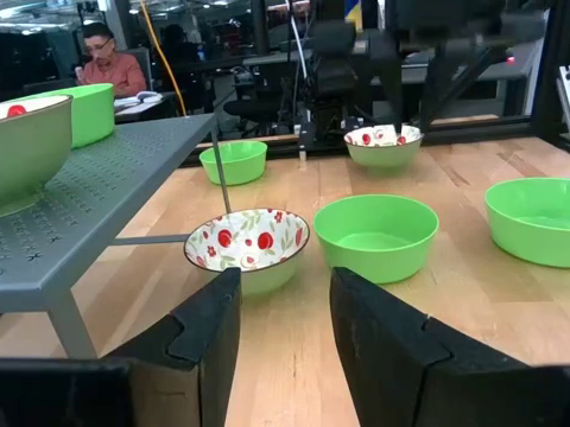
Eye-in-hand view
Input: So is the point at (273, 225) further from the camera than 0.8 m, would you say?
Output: no
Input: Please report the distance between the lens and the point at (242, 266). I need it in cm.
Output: 41.0 cm, roughly.
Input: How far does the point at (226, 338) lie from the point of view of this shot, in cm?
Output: Close to 7.5 cm.
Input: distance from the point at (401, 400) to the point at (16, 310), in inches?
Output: The distance is about 5.9 in.
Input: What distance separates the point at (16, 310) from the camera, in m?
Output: I'd estimate 0.144 m.
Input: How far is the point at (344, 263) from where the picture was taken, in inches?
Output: The depth is 14.5 in.
